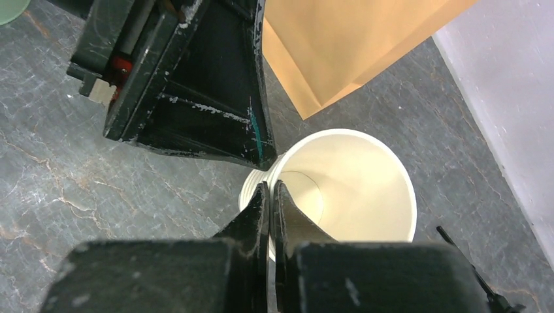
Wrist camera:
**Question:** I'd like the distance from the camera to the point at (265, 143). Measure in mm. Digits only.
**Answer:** 146

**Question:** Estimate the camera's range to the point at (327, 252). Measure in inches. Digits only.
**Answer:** 1.3

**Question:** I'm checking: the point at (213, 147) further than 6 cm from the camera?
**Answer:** Yes

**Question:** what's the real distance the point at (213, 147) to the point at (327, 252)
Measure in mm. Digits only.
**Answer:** 107

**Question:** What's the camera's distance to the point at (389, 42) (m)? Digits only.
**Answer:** 0.217

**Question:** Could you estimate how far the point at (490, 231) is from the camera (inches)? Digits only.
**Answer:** 17.5

